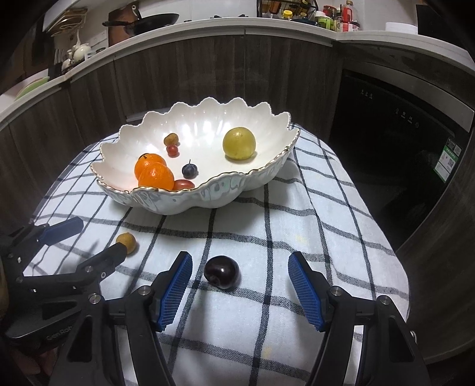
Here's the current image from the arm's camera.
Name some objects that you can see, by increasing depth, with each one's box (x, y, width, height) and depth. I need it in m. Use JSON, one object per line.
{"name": "dark cherry", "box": [204, 255, 35, 35], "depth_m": 0.131}
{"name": "orange tangerine", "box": [138, 162, 37, 29], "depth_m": 0.181}
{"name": "orange tangerine", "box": [134, 153, 33, 27], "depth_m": 0.211}
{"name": "blueberry", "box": [182, 159, 16, 20], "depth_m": 0.231}
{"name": "green grape", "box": [223, 127, 33, 33], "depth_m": 0.239}
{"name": "small yellow-brown fruit", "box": [164, 133, 15, 13], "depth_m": 0.291}
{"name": "white scalloped bowl", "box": [91, 98, 209, 117], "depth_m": 0.319}

